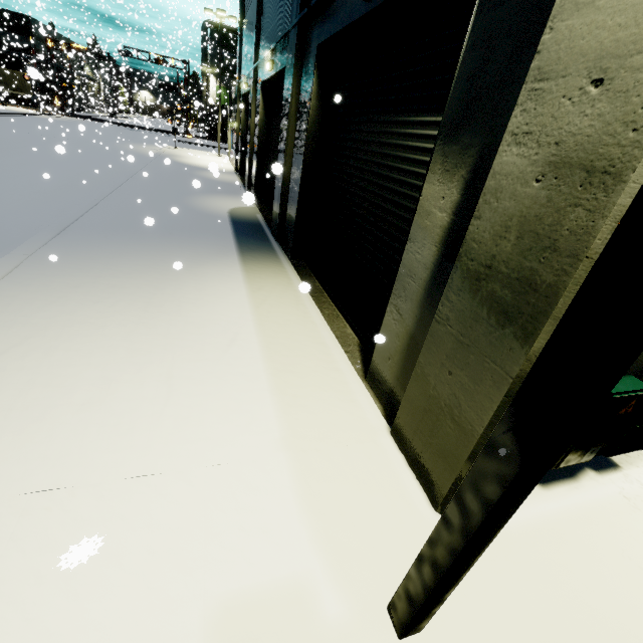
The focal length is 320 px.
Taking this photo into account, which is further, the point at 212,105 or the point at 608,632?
the point at 212,105

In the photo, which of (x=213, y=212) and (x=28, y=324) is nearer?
(x=28, y=324)

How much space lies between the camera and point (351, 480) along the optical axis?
3018 millimetres

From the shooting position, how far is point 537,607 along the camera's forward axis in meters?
2.37

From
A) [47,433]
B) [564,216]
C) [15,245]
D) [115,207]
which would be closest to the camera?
[564,216]

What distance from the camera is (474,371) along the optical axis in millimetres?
2461

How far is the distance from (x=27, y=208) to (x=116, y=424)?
31.2ft

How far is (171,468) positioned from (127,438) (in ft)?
1.86

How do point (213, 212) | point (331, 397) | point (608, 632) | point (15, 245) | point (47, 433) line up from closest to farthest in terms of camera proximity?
point (608, 632) → point (47, 433) → point (331, 397) → point (15, 245) → point (213, 212)

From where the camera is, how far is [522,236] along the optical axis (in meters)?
2.08

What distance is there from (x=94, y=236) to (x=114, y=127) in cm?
5006

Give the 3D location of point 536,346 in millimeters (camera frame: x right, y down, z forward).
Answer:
(1342, 154, 2012)

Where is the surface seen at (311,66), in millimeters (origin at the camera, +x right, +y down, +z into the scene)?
(-202, -5397, 6812)

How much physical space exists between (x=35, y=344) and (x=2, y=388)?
2.62ft

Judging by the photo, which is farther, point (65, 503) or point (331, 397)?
point (331, 397)

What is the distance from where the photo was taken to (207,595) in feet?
6.90

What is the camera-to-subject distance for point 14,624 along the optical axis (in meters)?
1.85

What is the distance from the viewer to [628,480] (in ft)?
11.8

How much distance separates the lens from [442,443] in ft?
9.19

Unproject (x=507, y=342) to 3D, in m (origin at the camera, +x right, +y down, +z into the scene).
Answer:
(1.27, 0.14, 2.19)

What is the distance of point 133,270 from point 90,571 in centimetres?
519

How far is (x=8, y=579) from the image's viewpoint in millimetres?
2016

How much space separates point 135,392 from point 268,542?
215cm
